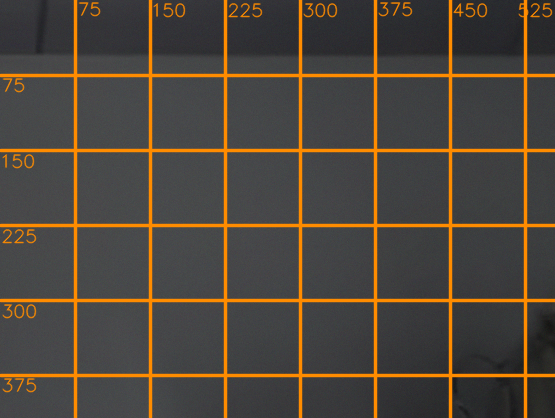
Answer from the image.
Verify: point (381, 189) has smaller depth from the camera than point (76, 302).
No
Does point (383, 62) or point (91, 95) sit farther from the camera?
Point (383, 62)
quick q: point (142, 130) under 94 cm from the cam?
Yes
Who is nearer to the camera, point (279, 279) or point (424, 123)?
Point (279, 279)
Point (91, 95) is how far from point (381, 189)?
19.2 cm
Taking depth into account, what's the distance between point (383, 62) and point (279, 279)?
24.6 cm
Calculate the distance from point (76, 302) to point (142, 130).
15.4 cm
